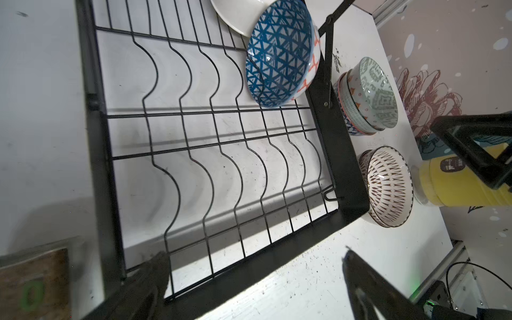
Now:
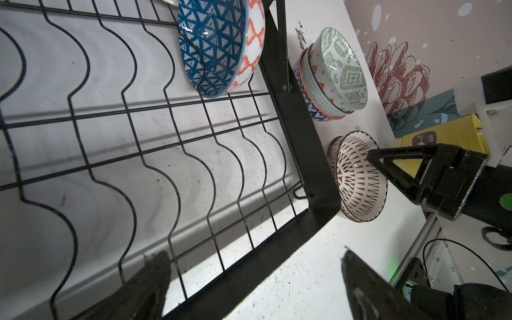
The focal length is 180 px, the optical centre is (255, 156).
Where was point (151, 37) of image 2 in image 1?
[228, 59]
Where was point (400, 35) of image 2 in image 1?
[433, 63]
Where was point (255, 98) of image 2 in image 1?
[299, 110]
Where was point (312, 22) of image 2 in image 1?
[348, 48]
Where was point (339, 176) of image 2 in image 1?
[367, 185]
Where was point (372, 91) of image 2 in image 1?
[401, 114]
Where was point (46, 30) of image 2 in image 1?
[166, 53]
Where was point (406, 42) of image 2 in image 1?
[438, 70]
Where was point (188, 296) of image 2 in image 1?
[241, 259]
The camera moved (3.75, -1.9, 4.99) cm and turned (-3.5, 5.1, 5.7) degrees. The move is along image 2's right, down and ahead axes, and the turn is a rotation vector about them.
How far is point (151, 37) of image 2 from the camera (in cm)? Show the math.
Same point in image 1: (228, 59)
Lens distortion: small, but non-square pixels can throw off triangulation
Estimated depth ≈ 20.3 cm
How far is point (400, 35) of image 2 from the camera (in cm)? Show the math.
Same point in image 1: (433, 63)
Lens distortion: small, but non-square pixels can throw off triangulation
Estimated depth ≈ 52.5 cm
